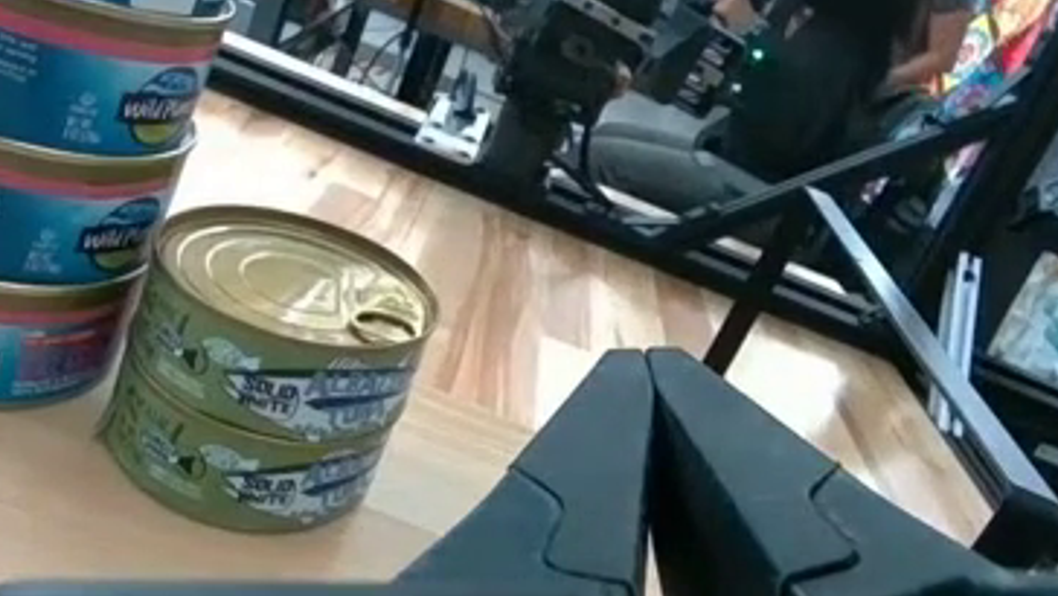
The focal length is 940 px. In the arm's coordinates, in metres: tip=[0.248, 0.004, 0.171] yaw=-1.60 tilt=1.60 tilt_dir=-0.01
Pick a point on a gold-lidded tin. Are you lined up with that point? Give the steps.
Gold-lidded tin: pixel (254, 484)
Going straight down, the gripper lands: below the picture
Offset right in the picture ≈ -0.056 m
Offset up in the picture ≈ 0.132 m
Picture right, in the arm's axes = (cos(yaw), sin(yaw)) = (cos(-1.60), sin(-1.60)) = (-0.029, -1.000)
Picture up, in the arm's axes = (-sin(yaw), cos(yaw)) = (1.000, -0.029)
Move = offset right * picture right + offset up * picture up = -0.056 * (-0.029, -1.000) + 0.132 * (1.000, -0.029) = (0.134, 0.052) m
New position = tip + move = (0.248, 0.004) + (0.134, 0.052) = (0.382, 0.056) m
Distance to move = sqrt(0.134^2 + 0.052^2) = 0.144 m
Lined up (within 0.02 m)? 0.144 >= 0.02, so no
